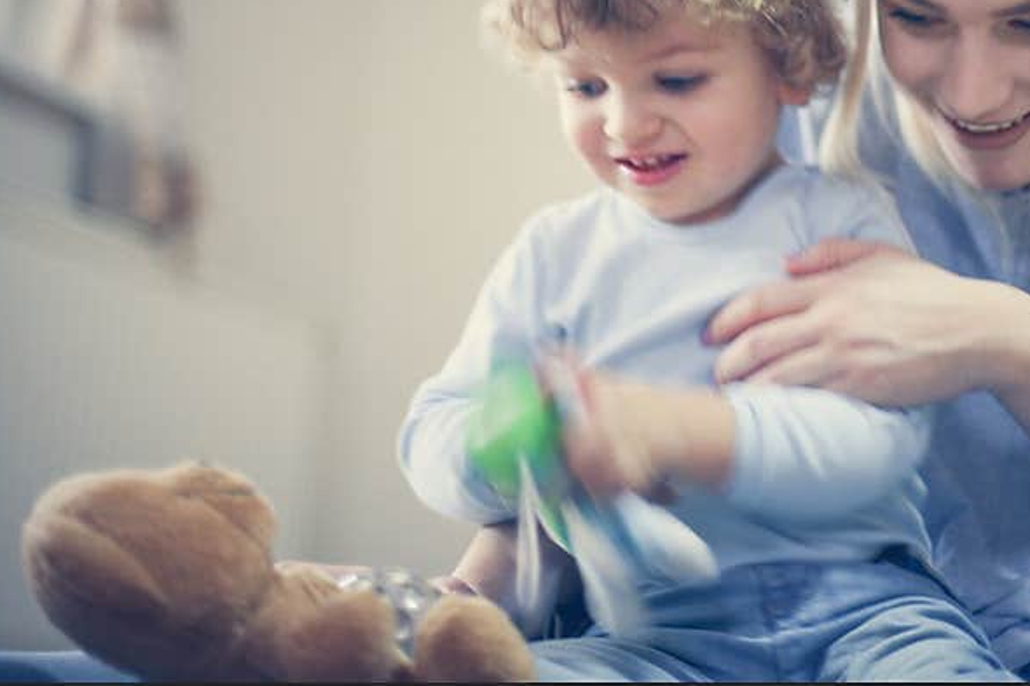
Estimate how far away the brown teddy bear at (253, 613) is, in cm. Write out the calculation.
Edge pixels: (38, 604), (498, 607)
Physical size ≈ 17.6 cm
Size in pixels = √((498 - 38)² + (607 - 604)²) = 460 px
Focal length ≈ 1370 px
Depth = focal length · physical size / size in pixels = 1370 · 17.6 / 460 = 52.4 cm
